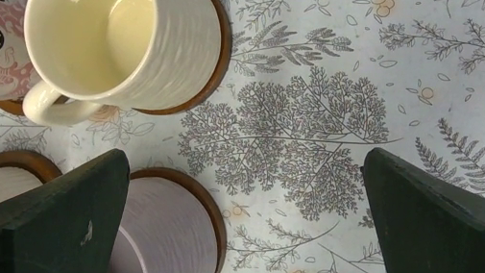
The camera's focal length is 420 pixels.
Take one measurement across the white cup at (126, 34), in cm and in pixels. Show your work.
True span ≈ 12.1 cm
Edges: (25, 34), (220, 34)
Apparent span = 220 - 25 = 195 px
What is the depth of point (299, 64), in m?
0.297
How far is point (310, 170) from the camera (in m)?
0.295
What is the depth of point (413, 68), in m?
0.276
